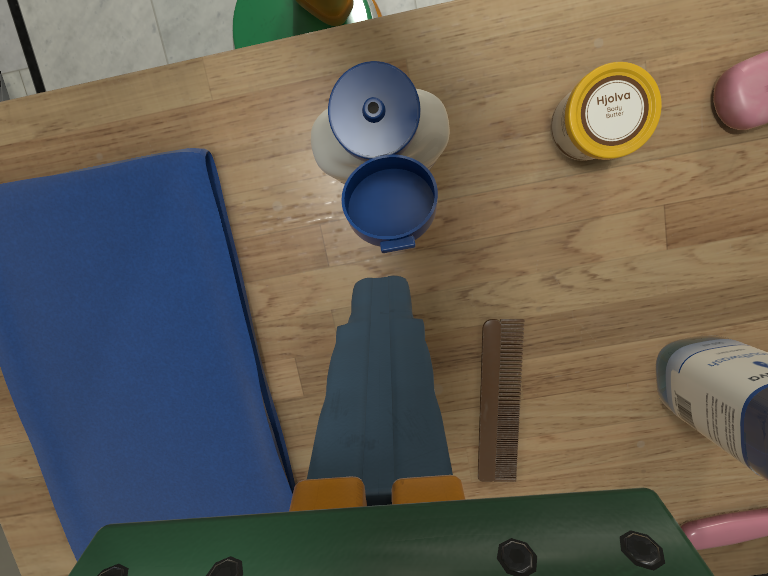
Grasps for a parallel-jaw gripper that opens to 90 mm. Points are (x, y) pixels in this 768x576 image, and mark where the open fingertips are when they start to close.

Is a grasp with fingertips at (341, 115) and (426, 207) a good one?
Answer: No

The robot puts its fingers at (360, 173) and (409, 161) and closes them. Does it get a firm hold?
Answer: No

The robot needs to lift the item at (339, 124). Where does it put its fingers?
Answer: [[324, 173], [445, 151]]

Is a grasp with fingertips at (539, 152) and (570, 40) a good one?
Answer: No

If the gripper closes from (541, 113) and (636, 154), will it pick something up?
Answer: Yes

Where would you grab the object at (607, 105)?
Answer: [[576, 67], [611, 170]]

